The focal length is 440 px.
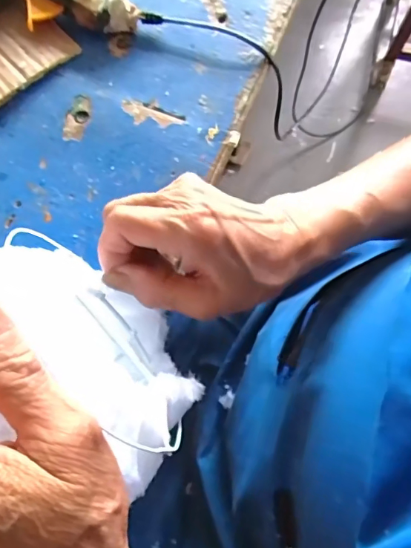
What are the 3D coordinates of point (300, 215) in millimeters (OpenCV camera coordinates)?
(55, -33, 260)

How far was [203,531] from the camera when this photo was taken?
1.209ft

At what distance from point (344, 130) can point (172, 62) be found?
901mm

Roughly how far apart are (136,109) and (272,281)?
201 millimetres

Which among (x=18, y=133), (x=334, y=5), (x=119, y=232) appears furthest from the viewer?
(x=334, y=5)

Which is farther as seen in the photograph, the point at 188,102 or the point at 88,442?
the point at 188,102

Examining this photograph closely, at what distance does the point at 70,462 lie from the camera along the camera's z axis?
0.127 meters

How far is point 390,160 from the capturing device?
0.308 metres

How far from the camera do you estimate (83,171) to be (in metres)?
0.335

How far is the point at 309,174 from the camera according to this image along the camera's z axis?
1.154m

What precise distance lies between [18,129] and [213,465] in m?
0.318

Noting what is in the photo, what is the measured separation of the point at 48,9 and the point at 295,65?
926mm

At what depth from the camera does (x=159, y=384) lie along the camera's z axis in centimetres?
21.2

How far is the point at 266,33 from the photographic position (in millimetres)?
382

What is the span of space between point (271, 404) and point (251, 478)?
0.186ft

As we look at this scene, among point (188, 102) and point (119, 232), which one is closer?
point (119, 232)

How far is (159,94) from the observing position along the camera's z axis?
36.1cm

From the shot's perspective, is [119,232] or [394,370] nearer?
[394,370]

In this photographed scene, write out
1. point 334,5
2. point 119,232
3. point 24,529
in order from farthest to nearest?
1. point 334,5
2. point 119,232
3. point 24,529

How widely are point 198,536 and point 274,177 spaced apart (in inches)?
36.25

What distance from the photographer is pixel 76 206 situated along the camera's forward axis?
327 millimetres

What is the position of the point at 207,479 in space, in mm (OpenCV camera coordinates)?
(1, 176, 366)

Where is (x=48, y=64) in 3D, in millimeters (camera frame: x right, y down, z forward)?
(-127, -167, 357)
